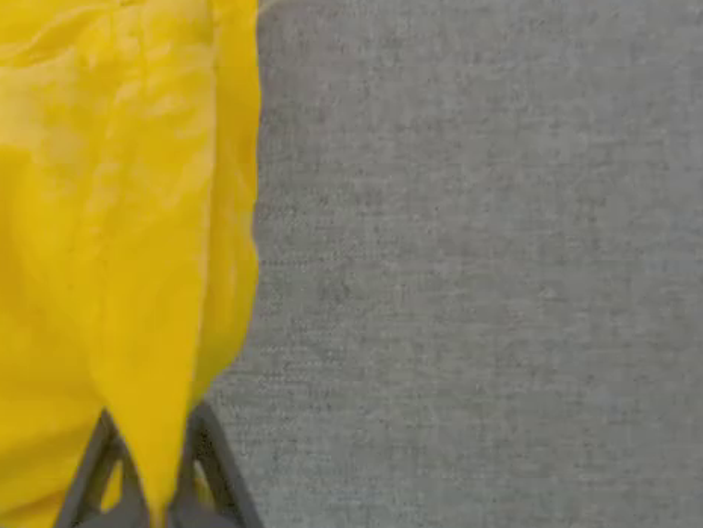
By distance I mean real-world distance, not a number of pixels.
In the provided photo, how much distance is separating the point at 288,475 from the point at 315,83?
8.4 cm

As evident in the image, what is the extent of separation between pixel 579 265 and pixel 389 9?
0.069 metres

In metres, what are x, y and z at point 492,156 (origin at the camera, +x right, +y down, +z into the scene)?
(0.029, -0.023, 0.174)

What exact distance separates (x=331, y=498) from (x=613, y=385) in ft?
0.206

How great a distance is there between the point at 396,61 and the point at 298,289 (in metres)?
0.055

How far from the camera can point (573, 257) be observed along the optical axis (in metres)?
0.173

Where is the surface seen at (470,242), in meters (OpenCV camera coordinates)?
(0.024, -0.004, 0.169)

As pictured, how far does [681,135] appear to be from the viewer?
0.184 m

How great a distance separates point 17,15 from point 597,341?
14.1 cm

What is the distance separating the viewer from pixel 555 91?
18.0 cm

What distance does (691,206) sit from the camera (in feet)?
0.593

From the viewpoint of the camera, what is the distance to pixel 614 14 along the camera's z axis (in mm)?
187

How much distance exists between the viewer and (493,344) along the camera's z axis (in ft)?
0.546

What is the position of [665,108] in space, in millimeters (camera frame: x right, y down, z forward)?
(66, -33, 184)

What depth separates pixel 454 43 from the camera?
17.7 cm

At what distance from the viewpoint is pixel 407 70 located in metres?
0.174

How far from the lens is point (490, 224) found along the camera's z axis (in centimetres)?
17.1

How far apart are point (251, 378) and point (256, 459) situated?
0.054 ft
